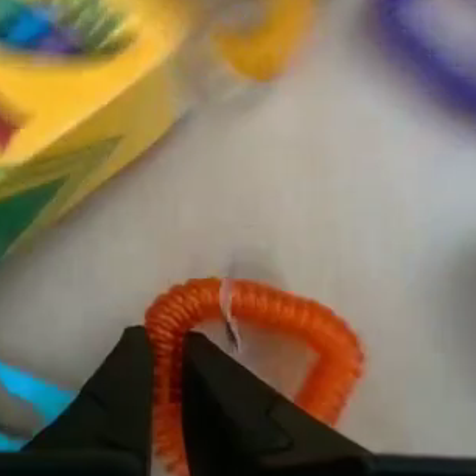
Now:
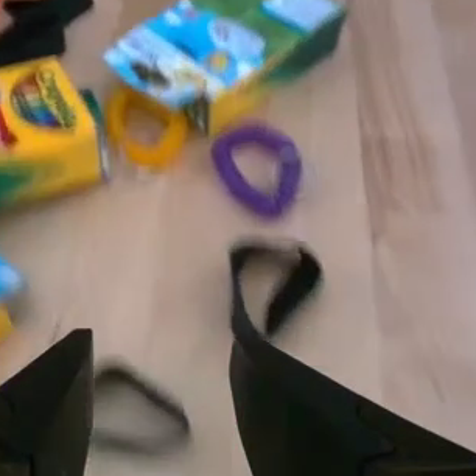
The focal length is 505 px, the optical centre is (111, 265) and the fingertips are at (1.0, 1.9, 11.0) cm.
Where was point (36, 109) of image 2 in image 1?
[16, 23]
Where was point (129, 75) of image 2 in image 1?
out of view
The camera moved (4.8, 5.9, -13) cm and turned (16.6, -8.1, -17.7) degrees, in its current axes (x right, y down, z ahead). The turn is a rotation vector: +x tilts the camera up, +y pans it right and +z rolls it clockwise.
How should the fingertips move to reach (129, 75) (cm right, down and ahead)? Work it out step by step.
In image 1: out of view, so can't triangulate
Estimated depth ≈ 25.3 cm
Right of the camera = (x - centre x) * depth / focal length = (129 - 111) * 25.3 / 505 = 0.9 cm
Down from the camera = (y - centre y) * depth / focal length = (75 - 265) * 25.3 / 505 = -9.5 cm
From the fingertips = (right, down, depth) - fingertips = (0.9, -9.5, 25.3) - (1.0, 1.9, 11.0) = (-0.1, -11.4, 14.3) cm
If I closed now, would that point be between the fingertips? no
